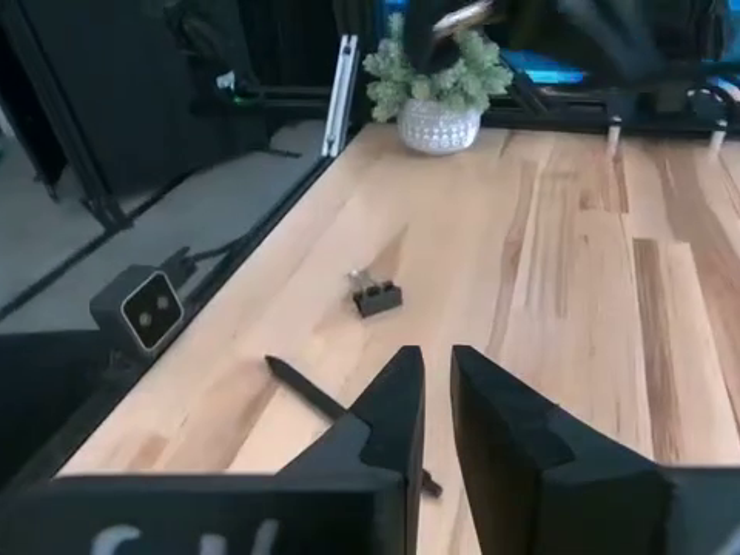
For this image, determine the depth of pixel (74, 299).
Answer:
The camera is separated from pixel (74, 299) by 1.87 m.
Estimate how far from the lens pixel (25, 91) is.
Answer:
From where the picture was taken, pixel (25, 91) is about 2.29 m away.
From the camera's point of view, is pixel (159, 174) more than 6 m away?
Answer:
Nope
